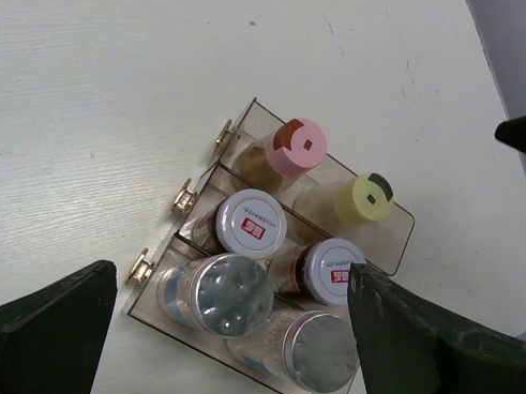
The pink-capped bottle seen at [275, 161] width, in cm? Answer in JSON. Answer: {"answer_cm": 4.7}
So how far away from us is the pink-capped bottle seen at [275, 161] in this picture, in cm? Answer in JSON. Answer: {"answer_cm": 37.7}
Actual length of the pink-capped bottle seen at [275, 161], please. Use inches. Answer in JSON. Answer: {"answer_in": 3.4}
